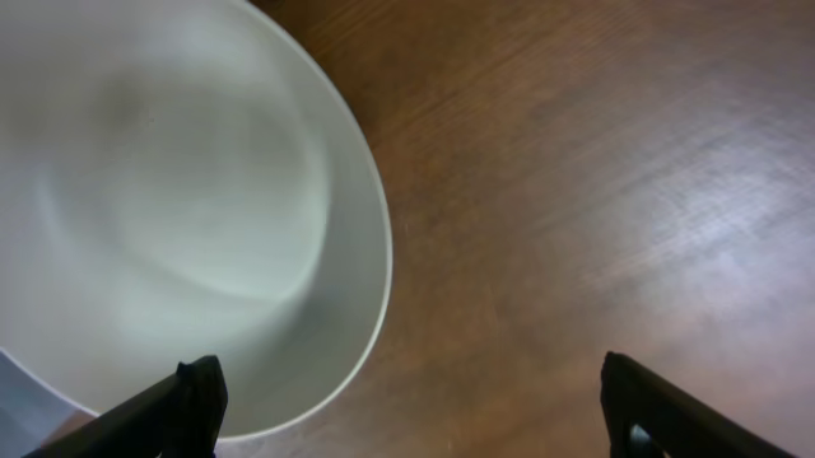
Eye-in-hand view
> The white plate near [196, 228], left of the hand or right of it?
left
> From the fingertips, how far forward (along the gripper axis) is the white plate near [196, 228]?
approximately 0.125 meters
